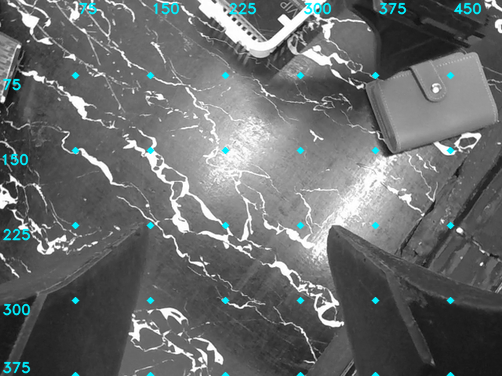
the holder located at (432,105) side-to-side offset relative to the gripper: 18.7 cm right
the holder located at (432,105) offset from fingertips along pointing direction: 18.9 cm
